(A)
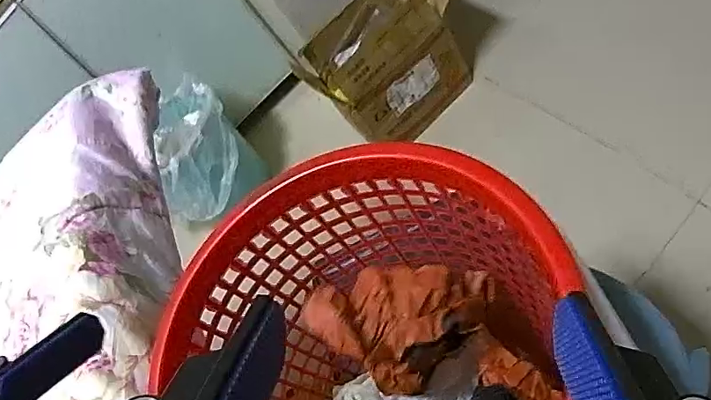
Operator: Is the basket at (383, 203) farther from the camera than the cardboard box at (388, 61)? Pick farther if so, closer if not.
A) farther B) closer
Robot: B
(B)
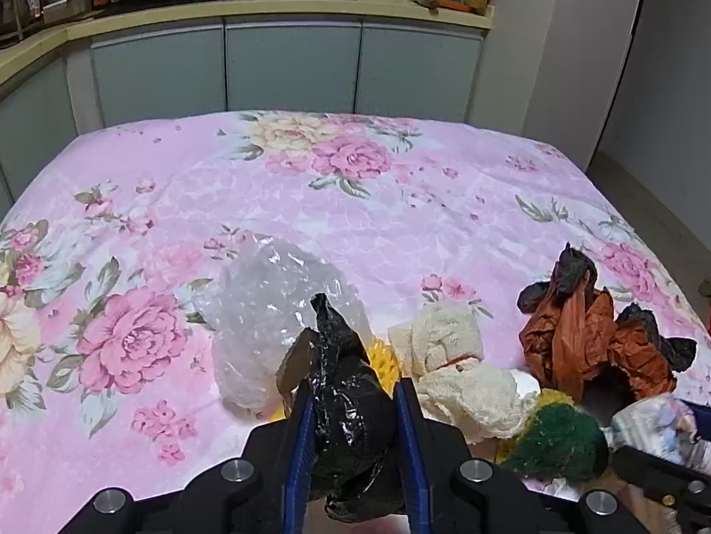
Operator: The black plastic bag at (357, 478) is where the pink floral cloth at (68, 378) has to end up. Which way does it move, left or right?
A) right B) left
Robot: A
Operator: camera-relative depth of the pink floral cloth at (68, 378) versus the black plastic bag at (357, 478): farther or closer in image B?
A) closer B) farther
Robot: B
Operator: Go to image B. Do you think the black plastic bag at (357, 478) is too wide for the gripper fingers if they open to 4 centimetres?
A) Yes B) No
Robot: B
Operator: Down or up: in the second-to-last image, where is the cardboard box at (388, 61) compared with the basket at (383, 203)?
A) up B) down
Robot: A
